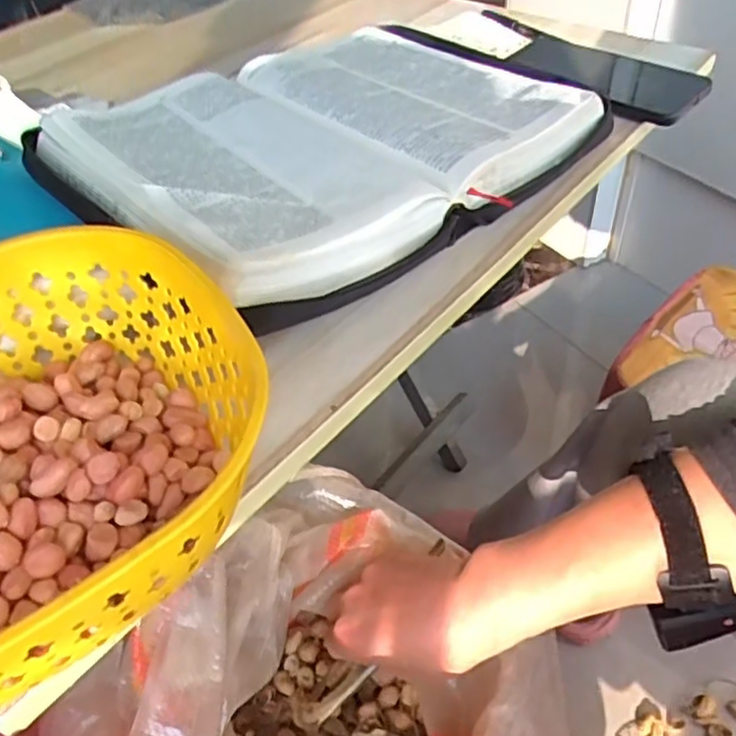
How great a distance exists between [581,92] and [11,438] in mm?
406

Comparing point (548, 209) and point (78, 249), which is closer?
point (78, 249)

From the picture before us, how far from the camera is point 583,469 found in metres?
0.527

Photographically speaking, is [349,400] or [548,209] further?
[548,209]

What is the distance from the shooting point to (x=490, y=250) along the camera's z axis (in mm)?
407

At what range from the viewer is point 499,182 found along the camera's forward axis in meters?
0.423

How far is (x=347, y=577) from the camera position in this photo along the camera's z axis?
0.443 meters

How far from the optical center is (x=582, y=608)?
353 mm

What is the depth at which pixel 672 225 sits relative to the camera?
3.353 feet

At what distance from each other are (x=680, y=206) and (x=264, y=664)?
0.902m

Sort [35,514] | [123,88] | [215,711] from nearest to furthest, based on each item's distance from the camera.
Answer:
[35,514], [215,711], [123,88]

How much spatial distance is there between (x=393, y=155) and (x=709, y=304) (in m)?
0.499

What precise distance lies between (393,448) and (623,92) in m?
0.660

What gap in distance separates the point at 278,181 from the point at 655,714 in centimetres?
65.2

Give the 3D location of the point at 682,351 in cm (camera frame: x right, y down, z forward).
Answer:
(34.4, -1.8, 71.9)

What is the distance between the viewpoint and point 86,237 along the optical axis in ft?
0.978

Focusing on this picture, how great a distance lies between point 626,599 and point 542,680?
0.076 metres

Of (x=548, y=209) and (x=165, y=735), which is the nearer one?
(x=165, y=735)

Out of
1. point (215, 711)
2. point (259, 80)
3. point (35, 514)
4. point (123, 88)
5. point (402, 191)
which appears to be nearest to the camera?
point (35, 514)

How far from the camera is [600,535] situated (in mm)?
355

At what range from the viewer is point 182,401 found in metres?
0.296

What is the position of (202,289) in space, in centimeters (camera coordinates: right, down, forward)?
(-6.8, -3.2, 27.0)

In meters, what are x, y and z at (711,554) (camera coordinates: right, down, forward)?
(0.178, 0.097, 0.341)
